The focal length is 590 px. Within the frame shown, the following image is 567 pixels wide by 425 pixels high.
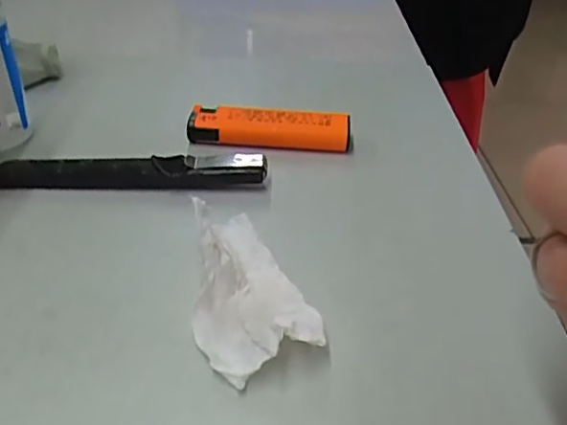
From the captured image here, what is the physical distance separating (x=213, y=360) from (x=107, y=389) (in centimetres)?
3.2

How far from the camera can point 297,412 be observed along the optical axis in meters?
0.171

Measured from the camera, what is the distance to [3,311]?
0.199 metres

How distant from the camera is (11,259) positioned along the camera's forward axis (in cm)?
21.9

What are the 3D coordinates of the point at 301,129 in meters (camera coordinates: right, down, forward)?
(0.009, -0.040, 0.285)

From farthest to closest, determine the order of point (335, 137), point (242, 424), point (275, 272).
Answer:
point (335, 137), point (275, 272), point (242, 424)

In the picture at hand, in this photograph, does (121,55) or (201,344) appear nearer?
(201,344)

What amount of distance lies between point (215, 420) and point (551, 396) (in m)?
0.100

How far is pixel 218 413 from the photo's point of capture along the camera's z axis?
6.65 inches

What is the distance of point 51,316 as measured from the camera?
199mm

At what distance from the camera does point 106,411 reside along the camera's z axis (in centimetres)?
16.8

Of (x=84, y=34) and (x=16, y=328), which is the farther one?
(x=84, y=34)

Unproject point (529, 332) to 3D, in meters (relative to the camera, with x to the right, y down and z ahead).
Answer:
(0.081, 0.039, 0.192)

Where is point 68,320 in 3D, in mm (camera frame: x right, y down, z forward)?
(-73, 37, 198)

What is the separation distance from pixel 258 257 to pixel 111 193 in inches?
3.02

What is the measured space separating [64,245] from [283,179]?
0.099m

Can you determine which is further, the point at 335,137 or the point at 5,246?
the point at 335,137

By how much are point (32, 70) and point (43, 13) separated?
30.0 cm

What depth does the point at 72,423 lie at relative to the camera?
0.164 m

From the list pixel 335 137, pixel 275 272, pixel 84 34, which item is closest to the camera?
pixel 275 272

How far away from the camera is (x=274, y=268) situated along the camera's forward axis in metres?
0.218

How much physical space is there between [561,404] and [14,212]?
0.212m

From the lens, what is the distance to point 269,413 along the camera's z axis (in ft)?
0.557
